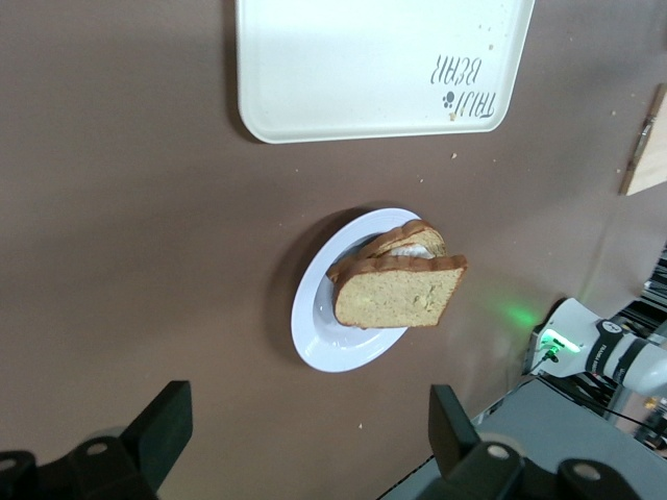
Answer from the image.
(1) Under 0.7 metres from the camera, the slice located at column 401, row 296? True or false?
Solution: True
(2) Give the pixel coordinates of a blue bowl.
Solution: Not in view
